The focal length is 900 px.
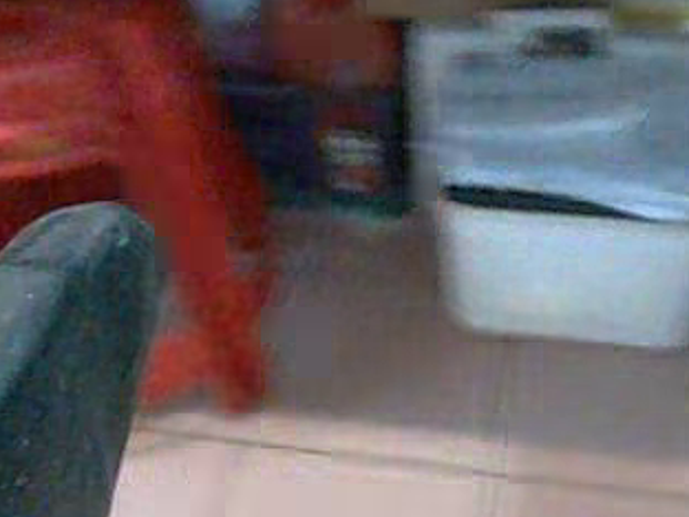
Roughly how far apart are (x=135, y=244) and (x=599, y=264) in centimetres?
88.7

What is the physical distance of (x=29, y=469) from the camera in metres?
0.07

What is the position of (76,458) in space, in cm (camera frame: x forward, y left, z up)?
(7.8, 2.3, -1.7)

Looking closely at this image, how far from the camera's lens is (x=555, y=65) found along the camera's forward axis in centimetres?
97.2

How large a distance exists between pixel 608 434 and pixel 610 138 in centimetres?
30.8

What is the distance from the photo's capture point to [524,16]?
968 millimetres

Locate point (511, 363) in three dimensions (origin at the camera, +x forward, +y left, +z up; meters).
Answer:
(1.010, -0.190, -0.118)

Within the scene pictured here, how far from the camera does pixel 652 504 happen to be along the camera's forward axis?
867 millimetres

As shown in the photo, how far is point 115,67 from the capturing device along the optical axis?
0.83 metres

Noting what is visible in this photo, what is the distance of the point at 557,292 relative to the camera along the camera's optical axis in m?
0.98

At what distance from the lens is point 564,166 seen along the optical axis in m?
0.88

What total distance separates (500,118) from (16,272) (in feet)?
2.86

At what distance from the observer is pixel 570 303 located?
988mm

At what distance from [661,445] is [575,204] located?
0.872 feet

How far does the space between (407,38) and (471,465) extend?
51.9 cm

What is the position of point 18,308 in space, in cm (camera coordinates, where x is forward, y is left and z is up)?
(7.4, 2.6, -0.4)

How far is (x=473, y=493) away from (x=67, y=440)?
868mm

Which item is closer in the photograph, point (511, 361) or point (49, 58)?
point (49, 58)

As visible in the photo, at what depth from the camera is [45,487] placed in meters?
0.07

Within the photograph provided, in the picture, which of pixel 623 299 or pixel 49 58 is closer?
pixel 49 58
